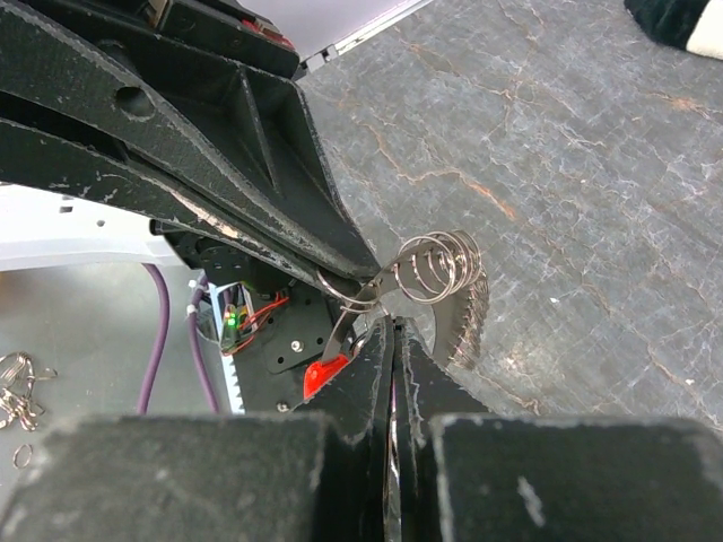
Could you estimate how far point (585, 256) is from the camera? -> 0.370 m
What distance is point (198, 160) from the camera at? -> 0.136 m
how much farther is point (690, 107) compared to point (81, 67) -> 0.258 m
